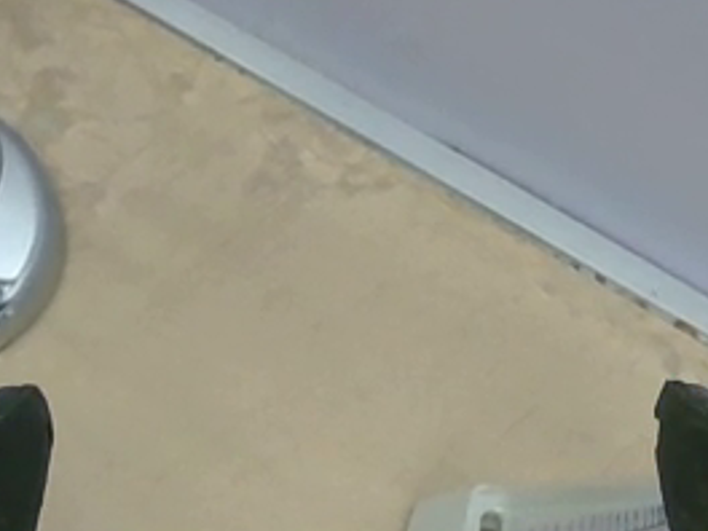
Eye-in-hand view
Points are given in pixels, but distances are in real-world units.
Measured point to point, the spot at (4, 328) and the spot at (347, 358) are 16 cm apart.
The spot at (347, 358) sits 52 cm from the camera.
From the spot at (127, 205) to the spot at (1, 521) it is 41 cm.
From where the picture was taken, the spot at (1, 521) is about 13 cm away.
The distance between the lens and the spot at (127, 205) is 53 cm.
The depth of the spot at (4, 328) is 48 cm.
